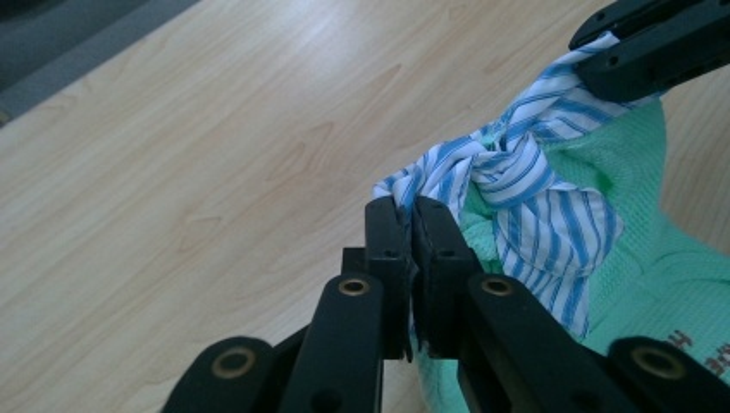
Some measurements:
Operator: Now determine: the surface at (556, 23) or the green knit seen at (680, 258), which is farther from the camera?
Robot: surface at (556, 23)
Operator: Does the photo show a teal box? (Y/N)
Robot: N
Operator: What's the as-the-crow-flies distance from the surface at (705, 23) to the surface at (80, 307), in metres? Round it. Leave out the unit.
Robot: 0.30
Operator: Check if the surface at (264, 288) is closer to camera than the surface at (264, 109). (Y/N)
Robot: Y
